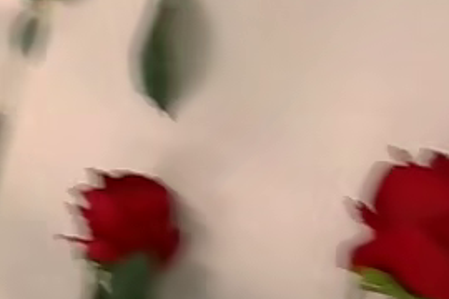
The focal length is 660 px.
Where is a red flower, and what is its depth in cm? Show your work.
Location: (123, 215)
Edge pixels: (83, 219), (173, 219)
Apparent span = 173 - 83 = 90 px
True span ~ 5.9 cm
Depth = focal length * true span / apparent span = 660 * 5.9 / 90 = 43.3 cm
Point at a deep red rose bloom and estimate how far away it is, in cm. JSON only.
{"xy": [439, 230], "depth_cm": 26.4}
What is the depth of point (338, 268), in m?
0.365
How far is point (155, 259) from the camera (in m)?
0.436
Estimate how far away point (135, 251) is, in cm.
42.2
